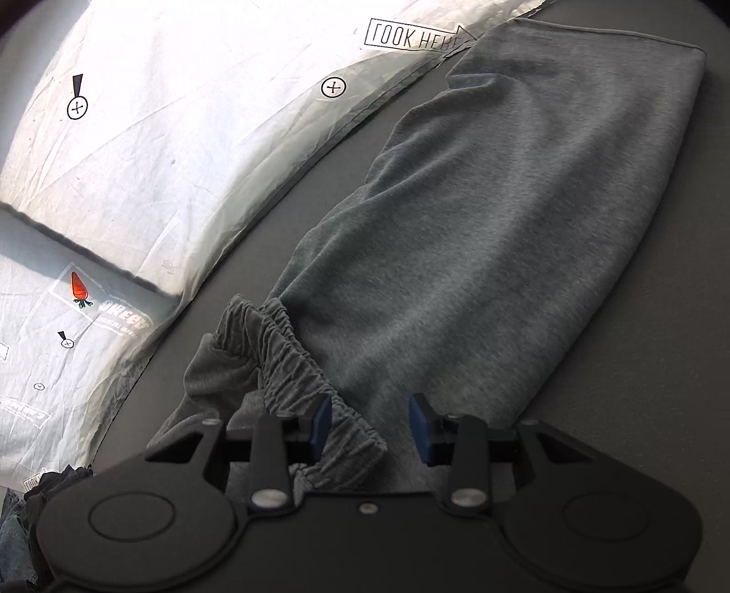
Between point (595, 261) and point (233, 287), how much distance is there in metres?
0.359

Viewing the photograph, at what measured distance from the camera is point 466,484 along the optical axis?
61 mm

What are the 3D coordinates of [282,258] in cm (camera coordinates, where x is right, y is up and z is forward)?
(-9.2, 6.0, 33.5)

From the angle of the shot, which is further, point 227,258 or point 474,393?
point 227,258

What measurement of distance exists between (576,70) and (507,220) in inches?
7.62

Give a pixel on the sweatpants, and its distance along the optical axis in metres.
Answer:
(502,219), 0.189 metres

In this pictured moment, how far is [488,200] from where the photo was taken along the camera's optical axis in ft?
0.692

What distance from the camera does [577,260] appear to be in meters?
0.156

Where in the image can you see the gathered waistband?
(297,360)

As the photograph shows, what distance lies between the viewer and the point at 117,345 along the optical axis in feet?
1.570

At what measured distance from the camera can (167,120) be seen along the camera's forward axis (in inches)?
10.72

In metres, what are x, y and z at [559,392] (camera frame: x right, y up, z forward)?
(0.091, -0.037, 0.146)

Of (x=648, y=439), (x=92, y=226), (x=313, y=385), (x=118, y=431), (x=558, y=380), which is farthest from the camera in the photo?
(x=118, y=431)

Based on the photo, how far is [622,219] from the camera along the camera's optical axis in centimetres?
14.6

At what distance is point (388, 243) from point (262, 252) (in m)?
0.185

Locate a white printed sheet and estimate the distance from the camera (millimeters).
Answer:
(160, 137), 282 millimeters

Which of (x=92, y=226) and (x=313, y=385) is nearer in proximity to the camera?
(x=313, y=385)

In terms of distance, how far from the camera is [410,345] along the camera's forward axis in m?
0.190

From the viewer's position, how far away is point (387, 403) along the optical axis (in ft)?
0.612

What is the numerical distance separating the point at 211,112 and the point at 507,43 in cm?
32.3
